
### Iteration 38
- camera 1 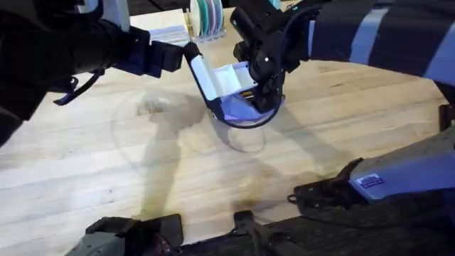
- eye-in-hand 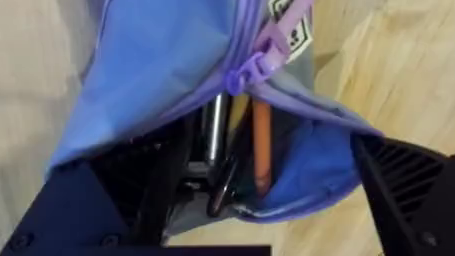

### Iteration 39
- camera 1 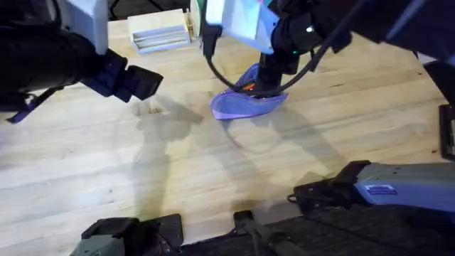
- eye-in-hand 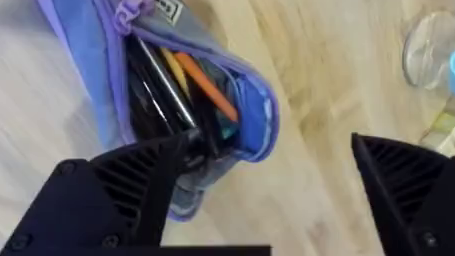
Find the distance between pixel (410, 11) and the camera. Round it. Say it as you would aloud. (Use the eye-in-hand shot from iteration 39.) forty-two centimetres
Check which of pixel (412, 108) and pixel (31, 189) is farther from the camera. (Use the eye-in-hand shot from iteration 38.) pixel (412, 108)
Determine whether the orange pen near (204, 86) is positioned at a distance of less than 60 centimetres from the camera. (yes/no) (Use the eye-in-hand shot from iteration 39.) yes
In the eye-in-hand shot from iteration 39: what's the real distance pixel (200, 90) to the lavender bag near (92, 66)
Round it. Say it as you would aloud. nine centimetres
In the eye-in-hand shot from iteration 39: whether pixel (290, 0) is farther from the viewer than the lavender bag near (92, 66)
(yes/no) yes
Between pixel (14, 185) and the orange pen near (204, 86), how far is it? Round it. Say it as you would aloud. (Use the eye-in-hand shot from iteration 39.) eighteen centimetres
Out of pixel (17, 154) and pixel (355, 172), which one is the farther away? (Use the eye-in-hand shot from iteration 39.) pixel (355, 172)
